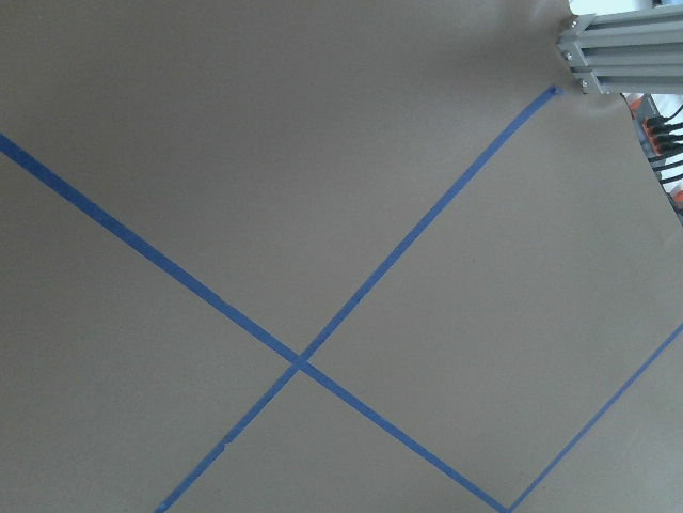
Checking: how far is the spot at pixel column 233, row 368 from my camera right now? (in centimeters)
Approximately 44.1 centimeters

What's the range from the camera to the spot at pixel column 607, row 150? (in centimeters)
Approximately 50.9 centimeters

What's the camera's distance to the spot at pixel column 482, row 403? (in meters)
Approximately 0.565 meters

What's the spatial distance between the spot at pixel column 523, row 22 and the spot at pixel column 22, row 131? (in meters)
Approximately 0.403 meters

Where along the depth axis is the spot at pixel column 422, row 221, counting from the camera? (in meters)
Approximately 0.461 meters

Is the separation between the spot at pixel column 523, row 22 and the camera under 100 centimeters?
Yes

